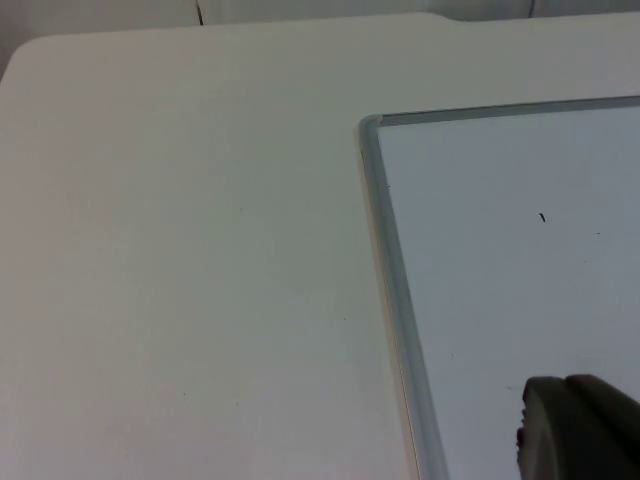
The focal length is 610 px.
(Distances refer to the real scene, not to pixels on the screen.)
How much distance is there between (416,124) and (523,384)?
0.939 ft

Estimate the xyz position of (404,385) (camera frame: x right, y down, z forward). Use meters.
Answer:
(0.055, 0.092, 0.418)

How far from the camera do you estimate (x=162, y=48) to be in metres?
0.693

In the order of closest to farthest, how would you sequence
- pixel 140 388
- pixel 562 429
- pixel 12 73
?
pixel 562 429 < pixel 140 388 < pixel 12 73

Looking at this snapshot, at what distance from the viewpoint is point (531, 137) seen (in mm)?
584

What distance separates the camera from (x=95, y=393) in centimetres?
41.8

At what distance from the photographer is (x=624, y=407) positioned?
0.337 ft

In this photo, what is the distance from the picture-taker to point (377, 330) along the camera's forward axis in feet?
1.468

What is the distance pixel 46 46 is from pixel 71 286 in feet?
1.167

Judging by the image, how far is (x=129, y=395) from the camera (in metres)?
0.417

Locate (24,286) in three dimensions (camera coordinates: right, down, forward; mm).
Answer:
(-230, 27, 476)

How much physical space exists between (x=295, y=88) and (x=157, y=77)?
0.148 metres

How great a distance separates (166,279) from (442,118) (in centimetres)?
31.0

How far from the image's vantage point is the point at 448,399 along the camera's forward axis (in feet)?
1.346

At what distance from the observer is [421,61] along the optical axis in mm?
674

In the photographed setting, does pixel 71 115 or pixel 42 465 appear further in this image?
pixel 71 115

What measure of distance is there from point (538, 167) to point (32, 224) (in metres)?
0.442

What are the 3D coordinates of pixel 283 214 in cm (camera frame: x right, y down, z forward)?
(-3.5, -3.1, 52.5)

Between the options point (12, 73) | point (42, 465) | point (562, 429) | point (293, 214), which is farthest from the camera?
point (12, 73)

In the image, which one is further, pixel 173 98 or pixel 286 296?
pixel 173 98

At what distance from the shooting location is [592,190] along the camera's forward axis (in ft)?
1.758

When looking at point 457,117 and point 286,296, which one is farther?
point 457,117

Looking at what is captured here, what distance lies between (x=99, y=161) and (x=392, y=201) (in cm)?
27.1
